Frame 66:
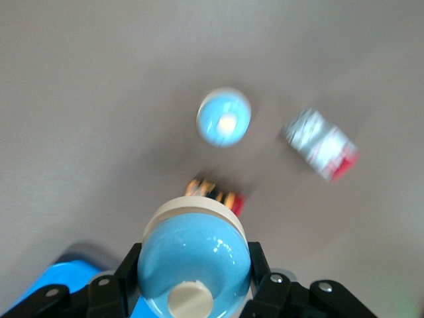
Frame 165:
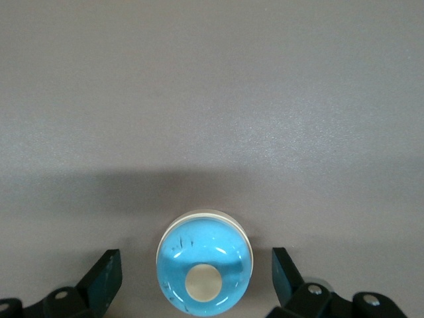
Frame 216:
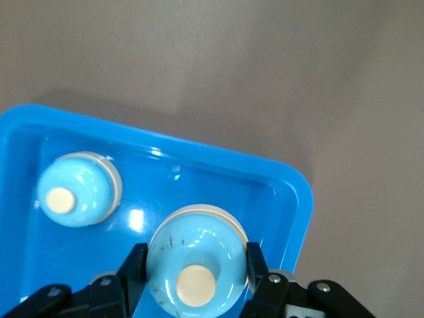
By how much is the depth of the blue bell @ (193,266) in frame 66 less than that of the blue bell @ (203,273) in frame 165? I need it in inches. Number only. 1.2
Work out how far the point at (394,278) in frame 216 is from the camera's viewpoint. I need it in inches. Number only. 10.2
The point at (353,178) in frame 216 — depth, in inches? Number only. 9.5
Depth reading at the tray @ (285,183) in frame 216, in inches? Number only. 8.2
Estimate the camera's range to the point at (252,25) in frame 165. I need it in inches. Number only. 7.0
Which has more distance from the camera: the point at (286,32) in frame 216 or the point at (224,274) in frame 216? point at (286,32) in frame 216
